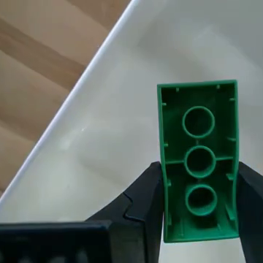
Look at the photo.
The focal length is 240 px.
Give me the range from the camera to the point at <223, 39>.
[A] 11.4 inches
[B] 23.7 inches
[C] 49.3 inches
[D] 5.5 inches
D
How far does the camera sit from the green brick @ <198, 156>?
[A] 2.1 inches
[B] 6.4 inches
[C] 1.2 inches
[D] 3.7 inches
D
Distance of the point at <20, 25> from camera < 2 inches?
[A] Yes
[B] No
B
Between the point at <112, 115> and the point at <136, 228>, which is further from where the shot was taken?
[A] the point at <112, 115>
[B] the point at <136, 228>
A
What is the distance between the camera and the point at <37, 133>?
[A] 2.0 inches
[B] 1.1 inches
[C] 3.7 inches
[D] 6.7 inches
D
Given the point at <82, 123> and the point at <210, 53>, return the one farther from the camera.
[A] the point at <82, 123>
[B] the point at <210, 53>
A
